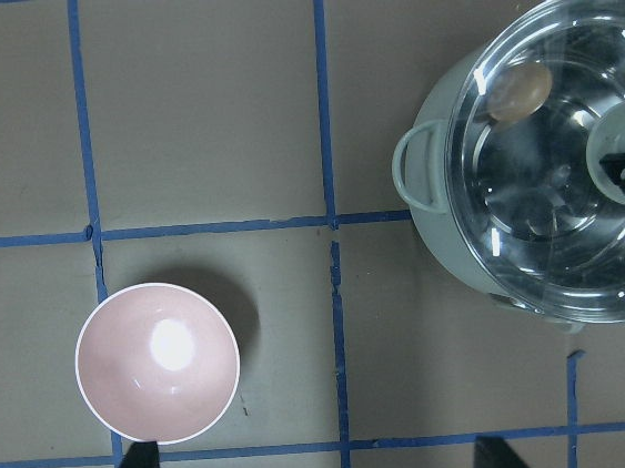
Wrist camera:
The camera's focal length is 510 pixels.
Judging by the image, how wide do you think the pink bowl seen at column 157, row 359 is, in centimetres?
Close to 14.8 cm.
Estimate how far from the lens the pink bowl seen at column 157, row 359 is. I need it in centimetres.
It's about 52.9 cm away.
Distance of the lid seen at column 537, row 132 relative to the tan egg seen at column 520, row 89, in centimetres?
About 5.7 cm.
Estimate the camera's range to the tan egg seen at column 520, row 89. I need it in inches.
Close to 17.0 in.
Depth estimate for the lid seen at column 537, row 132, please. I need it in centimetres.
The lid seen at column 537, row 132 sits about 46.9 cm away.
